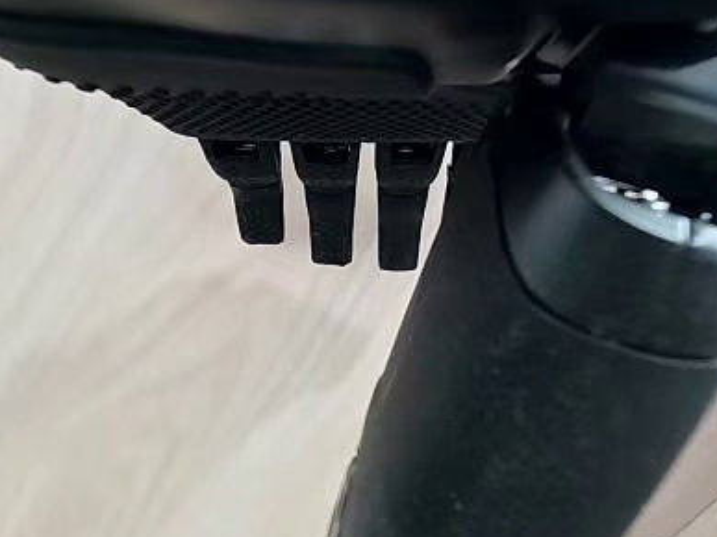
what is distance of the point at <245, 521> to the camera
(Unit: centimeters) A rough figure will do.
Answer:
28
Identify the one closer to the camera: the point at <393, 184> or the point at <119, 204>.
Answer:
point at <393, 184>
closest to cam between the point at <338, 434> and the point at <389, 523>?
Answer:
point at <389, 523>
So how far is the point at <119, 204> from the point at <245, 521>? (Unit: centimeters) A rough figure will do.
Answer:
17
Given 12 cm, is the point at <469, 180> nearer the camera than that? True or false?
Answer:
true
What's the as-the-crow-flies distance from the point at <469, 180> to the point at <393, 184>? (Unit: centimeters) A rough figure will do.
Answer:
7
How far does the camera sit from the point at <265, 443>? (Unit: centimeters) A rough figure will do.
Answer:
26
